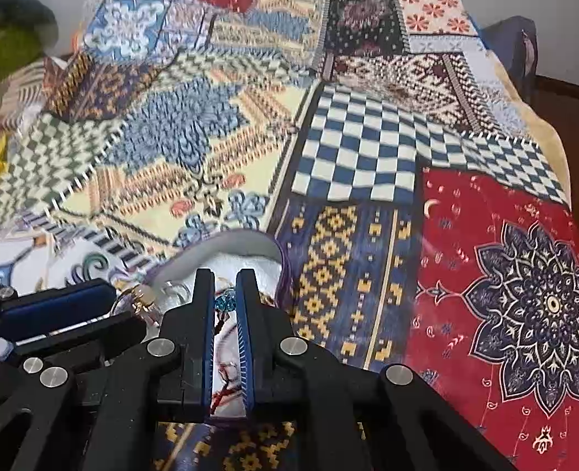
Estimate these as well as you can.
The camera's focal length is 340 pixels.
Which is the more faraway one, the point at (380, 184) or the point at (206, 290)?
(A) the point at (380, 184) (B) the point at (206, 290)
A
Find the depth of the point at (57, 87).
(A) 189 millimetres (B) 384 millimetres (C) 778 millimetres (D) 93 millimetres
B
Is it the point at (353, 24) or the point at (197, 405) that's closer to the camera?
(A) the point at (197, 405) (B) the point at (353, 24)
A
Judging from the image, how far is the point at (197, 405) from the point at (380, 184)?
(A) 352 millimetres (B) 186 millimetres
B
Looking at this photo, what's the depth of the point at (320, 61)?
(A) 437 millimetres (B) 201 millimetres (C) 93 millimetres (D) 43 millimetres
A
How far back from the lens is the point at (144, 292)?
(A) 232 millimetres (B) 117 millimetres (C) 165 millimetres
C
